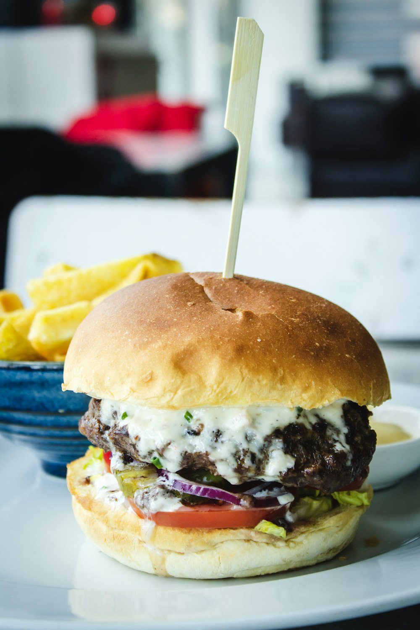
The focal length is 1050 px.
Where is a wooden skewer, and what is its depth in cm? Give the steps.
Location: (242, 119)
Edge pixels: (230, 276), (249, 19)
Apparent size = √((249 − 230)² + (276 − 19)²) = 258 px
Real size ≈ 9.5 cm
Distance = focal length × real size / apparent size = 1050 × 9.5 / 258 = 38.7 cm
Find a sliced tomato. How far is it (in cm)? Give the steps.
Location: (211, 516)
Edge pixels: (138, 516), (284, 513)
Apparent size = √((284 − 138)² + (516 − 513)²) = 146 px
Real size ≈ 5.1 cm
Distance = focal length × real size / apparent size = 1050 × 5.1 / 146 = 36.7 cm
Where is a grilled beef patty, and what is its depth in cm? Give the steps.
Location: (295, 443)
Edge pixels: (81, 431), (371, 456)
Apparent size = √((371 − 81)² + (456 − 431)²) = 291 px
Real size ≈ 10.1 cm
Distance = focal length × real size / apparent size = 1050 × 10.1 / 291 = 36.4 cm
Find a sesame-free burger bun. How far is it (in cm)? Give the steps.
Location: (224, 346)
Edge pixels: (73, 341), (380, 353)
Apparent size = √((380 − 73)² + (353 − 341)²) = 307 px
Real size ≈ 10.8 cm
Distance = focal length × real size / apparent size = 1050 × 10.8 / 307 = 36.9 cm
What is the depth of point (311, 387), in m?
0.358
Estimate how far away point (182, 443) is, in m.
0.361
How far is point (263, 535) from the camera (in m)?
0.363
